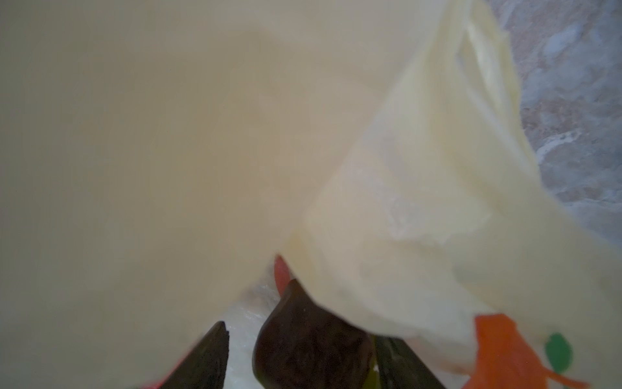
The z-distance from the camera to the surface at (532, 135) is 15.1 centimeters.
The image puts the surface at (361, 335) at a depth of 9.1 centimeters.
The estimated depth of the surface at (537, 138) from the camera is 15.0 centimeters.
